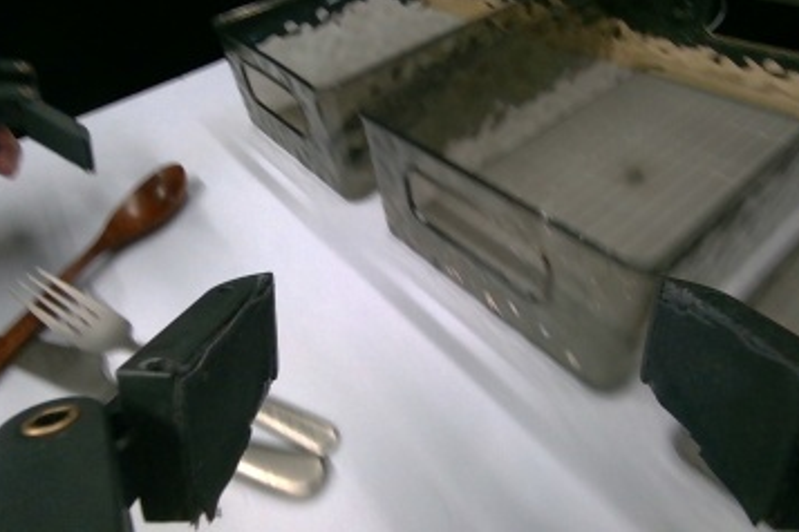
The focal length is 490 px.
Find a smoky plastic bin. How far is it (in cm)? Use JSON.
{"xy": [585, 177], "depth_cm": 28.7}
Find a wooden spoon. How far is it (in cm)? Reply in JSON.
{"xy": [153, 202], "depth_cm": 30.9}
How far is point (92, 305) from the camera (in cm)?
26.4
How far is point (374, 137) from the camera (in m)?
0.224
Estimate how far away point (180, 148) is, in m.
0.379
